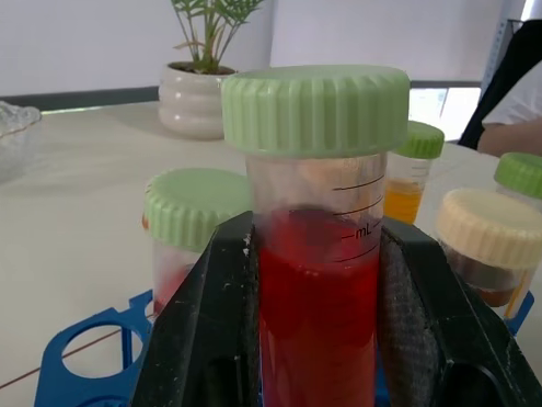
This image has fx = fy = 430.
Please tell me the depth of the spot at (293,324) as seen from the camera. I'd say 8.2 cm.
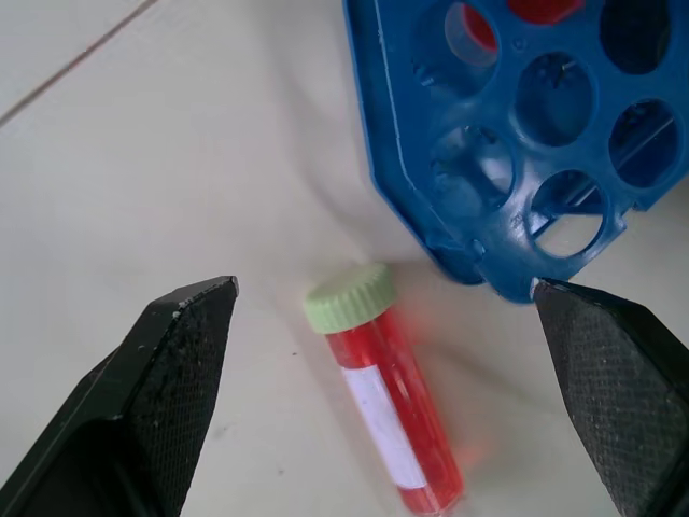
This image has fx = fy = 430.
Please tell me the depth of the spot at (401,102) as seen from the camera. I'd say 12.2 cm.
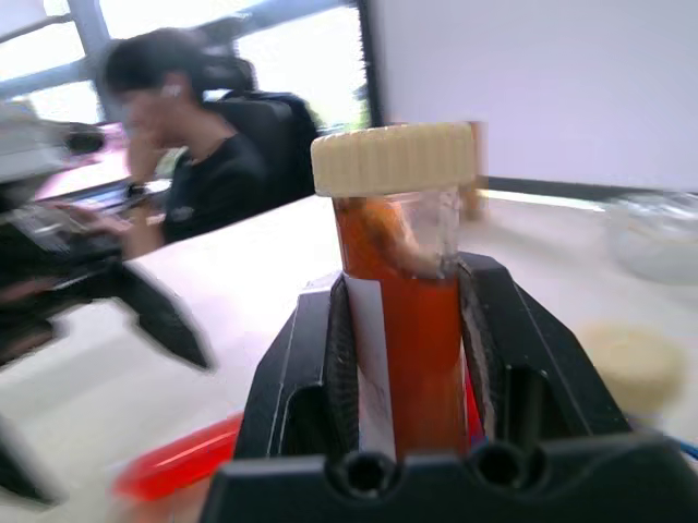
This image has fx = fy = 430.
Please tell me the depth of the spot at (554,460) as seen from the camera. I'd say 5.3 cm.
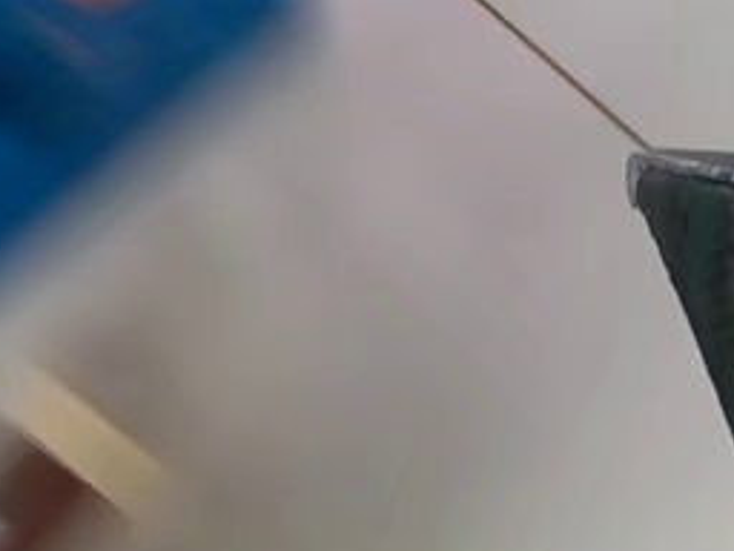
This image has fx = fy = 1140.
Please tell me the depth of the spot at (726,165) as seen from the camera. I'd say 9.4 cm.
